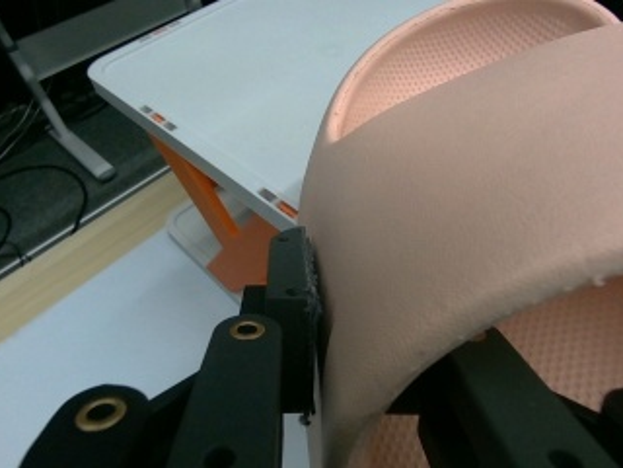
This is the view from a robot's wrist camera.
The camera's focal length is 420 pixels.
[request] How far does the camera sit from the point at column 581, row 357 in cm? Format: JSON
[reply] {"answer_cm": 12.9}
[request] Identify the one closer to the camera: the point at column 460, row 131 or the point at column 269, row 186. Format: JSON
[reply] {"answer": "point at column 460, row 131"}
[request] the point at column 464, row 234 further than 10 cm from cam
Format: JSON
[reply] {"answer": false}
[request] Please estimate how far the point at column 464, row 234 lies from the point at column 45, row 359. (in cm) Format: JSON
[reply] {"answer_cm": 37.6}
